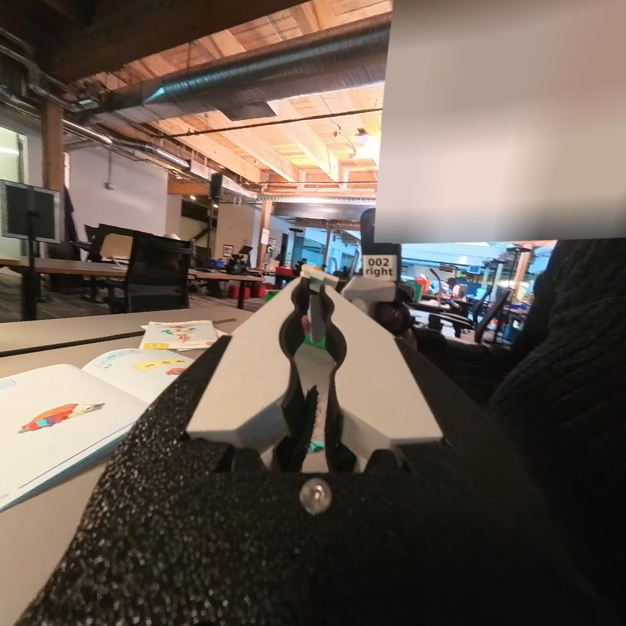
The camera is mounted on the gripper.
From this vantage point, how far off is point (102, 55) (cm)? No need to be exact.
About 291 cm.
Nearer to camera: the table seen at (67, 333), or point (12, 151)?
The table seen at (67, 333).
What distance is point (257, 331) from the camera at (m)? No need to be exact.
About 0.10 m.
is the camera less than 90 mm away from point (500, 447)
Yes.
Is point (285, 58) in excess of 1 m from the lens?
Yes.
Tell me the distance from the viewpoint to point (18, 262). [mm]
About 1610 mm.
